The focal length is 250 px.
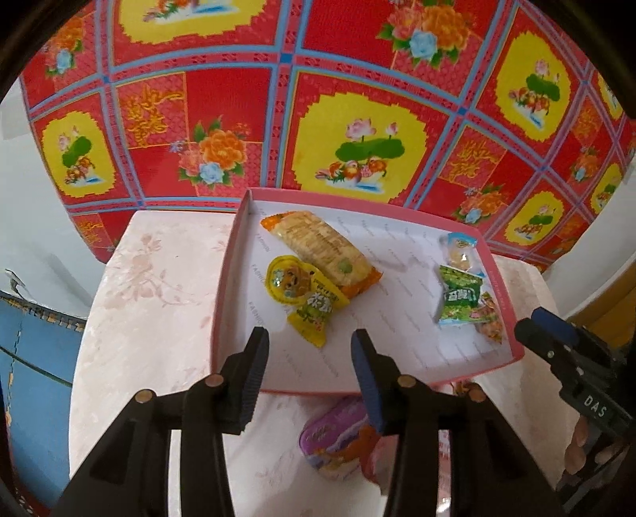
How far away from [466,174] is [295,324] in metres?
0.223

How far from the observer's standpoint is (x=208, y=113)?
0.149 m

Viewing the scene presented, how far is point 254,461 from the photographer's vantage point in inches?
4.73

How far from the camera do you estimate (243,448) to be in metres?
0.124

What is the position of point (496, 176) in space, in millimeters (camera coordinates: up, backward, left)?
(104, -192, -207)

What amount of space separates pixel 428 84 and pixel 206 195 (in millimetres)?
226

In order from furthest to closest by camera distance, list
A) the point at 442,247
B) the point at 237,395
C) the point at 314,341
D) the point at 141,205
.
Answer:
the point at 442,247
the point at 141,205
the point at 314,341
the point at 237,395

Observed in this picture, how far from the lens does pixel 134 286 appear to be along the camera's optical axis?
0.170m

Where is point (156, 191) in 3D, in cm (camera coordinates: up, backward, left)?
(8.2, -20.6, 15.7)

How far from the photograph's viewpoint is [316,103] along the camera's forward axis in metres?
0.152

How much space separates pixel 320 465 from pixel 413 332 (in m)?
0.134

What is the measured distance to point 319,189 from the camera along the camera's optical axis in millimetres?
223

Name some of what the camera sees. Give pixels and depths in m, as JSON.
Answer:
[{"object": "table", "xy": [151, 286], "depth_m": 0.174}, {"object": "pink tray", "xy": [223, 302], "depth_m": 0.159}]

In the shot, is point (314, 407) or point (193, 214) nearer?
point (314, 407)

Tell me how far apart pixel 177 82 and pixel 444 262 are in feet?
1.031

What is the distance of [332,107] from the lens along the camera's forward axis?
0.155 metres

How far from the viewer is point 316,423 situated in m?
0.131

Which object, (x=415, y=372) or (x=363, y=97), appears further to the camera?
(x=415, y=372)
